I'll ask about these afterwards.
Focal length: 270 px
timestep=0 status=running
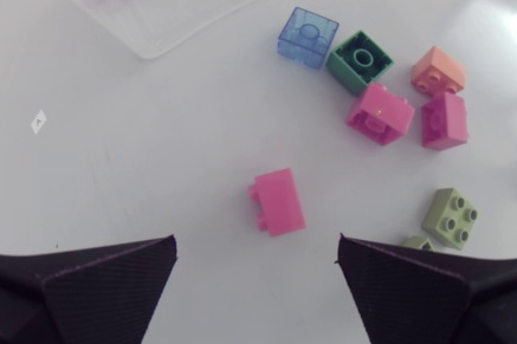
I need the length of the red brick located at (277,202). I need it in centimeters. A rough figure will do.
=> 3 cm
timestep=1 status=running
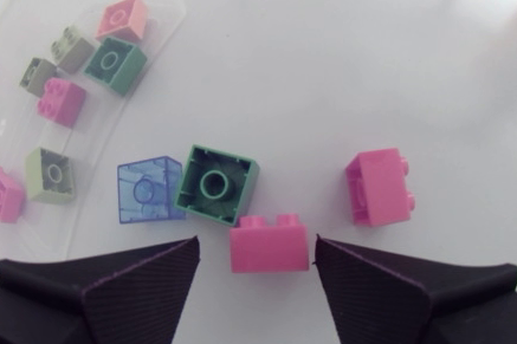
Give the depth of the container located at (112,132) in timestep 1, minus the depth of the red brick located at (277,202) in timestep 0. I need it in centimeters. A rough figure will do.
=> 3 cm
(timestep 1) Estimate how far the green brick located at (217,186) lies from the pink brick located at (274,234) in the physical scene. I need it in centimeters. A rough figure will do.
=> 4 cm
